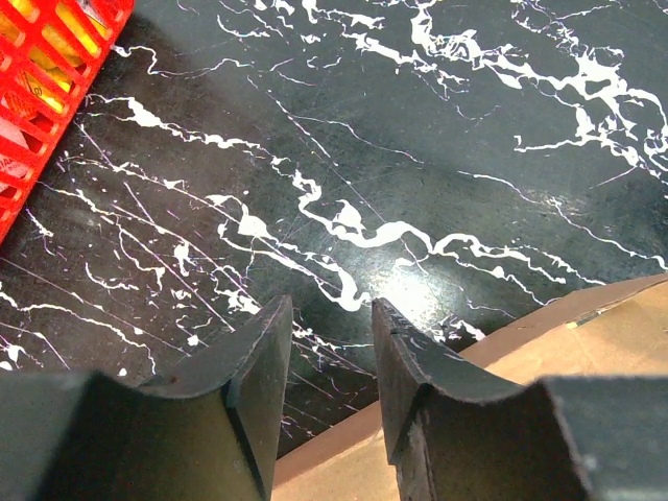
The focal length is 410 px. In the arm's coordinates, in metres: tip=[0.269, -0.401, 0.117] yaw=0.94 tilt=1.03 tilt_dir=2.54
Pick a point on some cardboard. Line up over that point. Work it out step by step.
Cardboard: pixel (609, 329)
Where the gripper would land: (340, 313)
Offset right in the picture ≈ 0.107 m
Offset up in the picture ≈ -0.007 m
Picture right, in the arm's axes = (cos(yaw), sin(yaw)) = (cos(0.94), sin(0.94)) = (0.590, 0.808)
Picture up, in the arm's axes = (-sin(yaw), cos(yaw)) = (-0.808, 0.590)
Move = offset right × picture right + offset up × picture up = 0.107 × (0.590, 0.808) + (-0.007) × (-0.808, 0.590) = (0.069, 0.082) m
Goal = tip + move = (0.269, -0.401) + (0.069, 0.082) = (0.338, -0.319) m
Distance to move = √(0.069² + 0.082²) = 0.107 m
Lined up already (within 0.02 m)? 0.107 ≥ 0.02, so no
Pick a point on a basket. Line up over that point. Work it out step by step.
Basket: pixel (56, 42)
Where the gripper would land: (340, 313)
Offset right in the picture ≈ -0.163 m
Offset up in the picture ≈ 0.152 m
Picture right, in the arm's axes = (cos(yaw), sin(yaw)) = (cos(0.94), sin(0.94)) = (0.590, 0.808)
Picture up, in the arm's axes = (-sin(yaw), cos(yaw)) = (-0.808, 0.590)
Move = offset right × picture right + offset up × picture up = -0.163 × (0.590, 0.808) + 0.152 × (-0.808, 0.590) = (-0.219, -0.042) m
Goal = tip + move = (0.269, -0.401) + (-0.219, -0.042) = (0.050, -0.443) m
Distance to move = √((-0.219)² + (-0.042)²) = 0.223 m
Lined up already (within 0.02 m)? 0.223 ≥ 0.02, so no
